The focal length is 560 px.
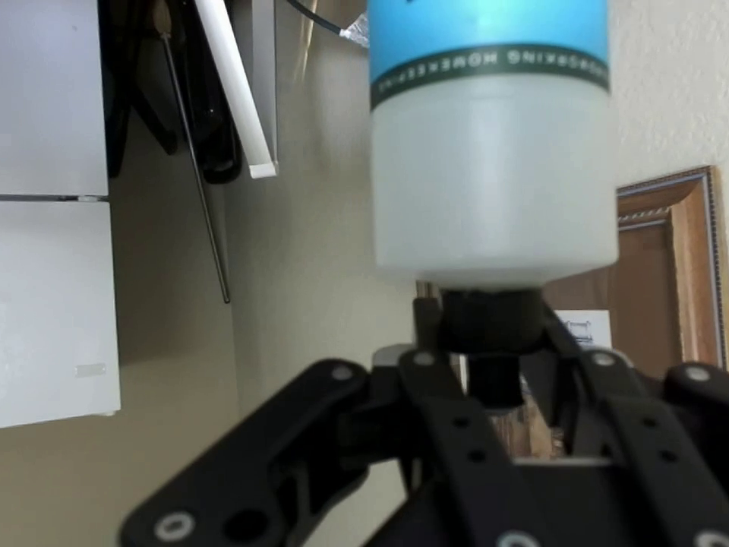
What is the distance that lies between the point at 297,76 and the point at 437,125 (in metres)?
1.178

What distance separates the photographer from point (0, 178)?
3.522ft

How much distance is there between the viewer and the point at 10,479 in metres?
1.568

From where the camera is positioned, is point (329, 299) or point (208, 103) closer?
point (329, 299)

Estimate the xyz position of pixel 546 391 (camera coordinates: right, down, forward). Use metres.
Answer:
(0.047, 0.031, 0.144)

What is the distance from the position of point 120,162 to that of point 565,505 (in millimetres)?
1918

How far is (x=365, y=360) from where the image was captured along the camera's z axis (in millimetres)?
973

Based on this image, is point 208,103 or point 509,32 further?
point 208,103

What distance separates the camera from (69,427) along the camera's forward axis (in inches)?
65.12

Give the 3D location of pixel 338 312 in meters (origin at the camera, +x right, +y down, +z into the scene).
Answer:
(-0.050, 0.075, 1.074)

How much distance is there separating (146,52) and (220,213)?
576 mm

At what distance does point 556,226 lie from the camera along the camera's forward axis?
118 millimetres

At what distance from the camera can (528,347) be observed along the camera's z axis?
5.43 inches

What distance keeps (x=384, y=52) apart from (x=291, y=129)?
1.189m

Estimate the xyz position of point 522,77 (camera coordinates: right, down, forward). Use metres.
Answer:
(0.033, -0.041, 0.117)

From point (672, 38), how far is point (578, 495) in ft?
1.411

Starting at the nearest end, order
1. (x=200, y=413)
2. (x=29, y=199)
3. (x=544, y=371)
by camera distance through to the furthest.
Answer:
(x=544, y=371) < (x=29, y=199) < (x=200, y=413)

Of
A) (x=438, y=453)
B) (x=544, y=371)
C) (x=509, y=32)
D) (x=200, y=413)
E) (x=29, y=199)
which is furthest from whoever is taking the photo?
(x=200, y=413)

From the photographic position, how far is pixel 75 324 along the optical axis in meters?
1.128

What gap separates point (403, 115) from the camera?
0.128m

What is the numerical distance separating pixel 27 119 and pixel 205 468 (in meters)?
1.242

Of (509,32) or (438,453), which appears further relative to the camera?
(509,32)

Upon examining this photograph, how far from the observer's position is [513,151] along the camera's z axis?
11.7 centimetres
